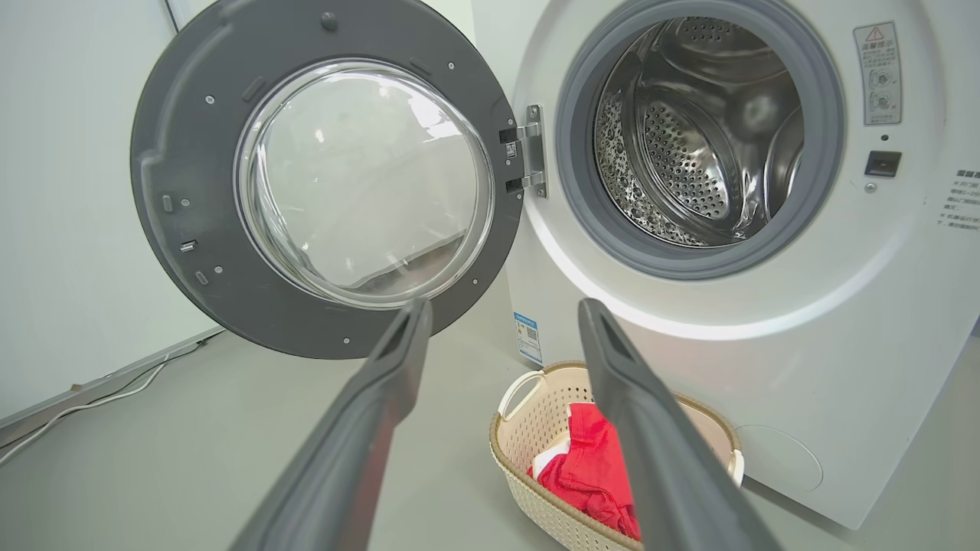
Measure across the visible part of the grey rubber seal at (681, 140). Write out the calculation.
True span ≈ 28.1 cm
Edges: (554, 140), (843, 140)
Span in pixels = 843 - 554 = 289 px
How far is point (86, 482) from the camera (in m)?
0.652
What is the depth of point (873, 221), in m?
0.309
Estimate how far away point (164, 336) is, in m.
0.888
